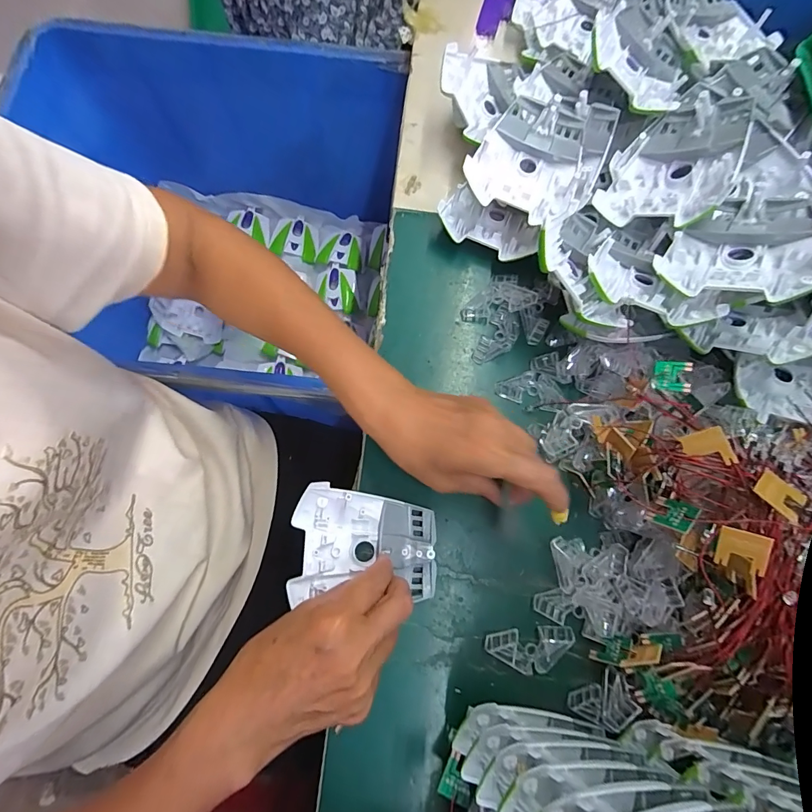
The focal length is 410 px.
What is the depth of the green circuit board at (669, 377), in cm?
33.1
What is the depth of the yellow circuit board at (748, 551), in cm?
25.0
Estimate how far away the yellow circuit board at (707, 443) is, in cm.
27.2
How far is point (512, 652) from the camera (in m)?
0.309
